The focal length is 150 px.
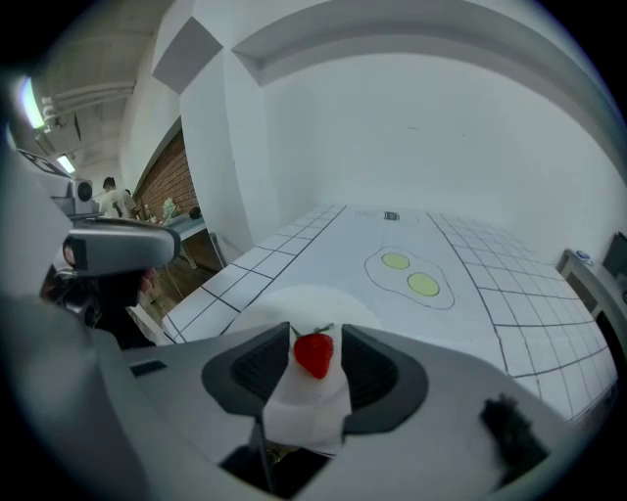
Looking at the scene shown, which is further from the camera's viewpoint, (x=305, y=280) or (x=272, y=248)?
(x=272, y=248)

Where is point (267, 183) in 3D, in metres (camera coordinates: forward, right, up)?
(0.554, -0.191, 0.266)

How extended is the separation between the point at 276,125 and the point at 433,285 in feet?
2.182

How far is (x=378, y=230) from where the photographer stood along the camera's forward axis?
32.8 cm

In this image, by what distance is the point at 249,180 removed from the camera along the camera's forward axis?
47.6cm

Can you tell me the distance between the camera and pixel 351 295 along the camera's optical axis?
17.3cm

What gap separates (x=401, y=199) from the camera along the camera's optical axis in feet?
1.448

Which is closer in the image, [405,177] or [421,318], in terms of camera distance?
[421,318]

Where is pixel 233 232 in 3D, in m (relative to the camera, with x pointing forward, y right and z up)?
(0.582, -0.348, 0.072)

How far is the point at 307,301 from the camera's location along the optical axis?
0.167 meters

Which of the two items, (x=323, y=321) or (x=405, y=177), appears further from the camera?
(x=405, y=177)

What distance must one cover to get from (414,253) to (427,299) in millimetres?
107

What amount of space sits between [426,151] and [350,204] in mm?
305

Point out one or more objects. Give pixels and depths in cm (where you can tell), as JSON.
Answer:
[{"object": "small red strawberry", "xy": [314, 355]}, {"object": "white plate", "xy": [294, 303], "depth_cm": 16.4}]

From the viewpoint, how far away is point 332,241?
0.985 ft

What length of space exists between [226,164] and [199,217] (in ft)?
1.462

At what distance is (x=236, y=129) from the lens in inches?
14.74

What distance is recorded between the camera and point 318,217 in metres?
0.428
